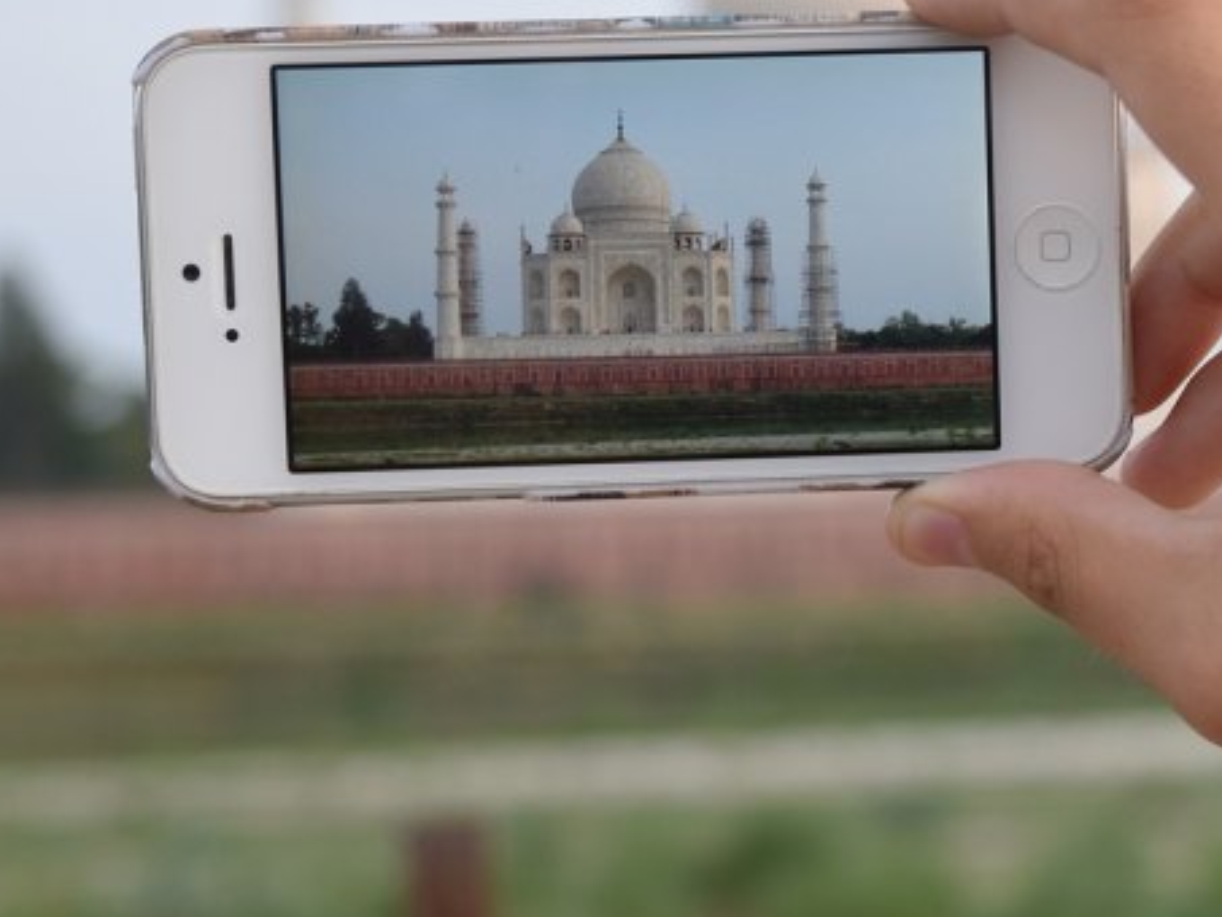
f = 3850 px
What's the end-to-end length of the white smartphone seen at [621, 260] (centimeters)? Estimated 12.4 cm.
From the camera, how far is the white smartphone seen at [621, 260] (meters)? Roughly 0.482 m.
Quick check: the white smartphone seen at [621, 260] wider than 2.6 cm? Yes.
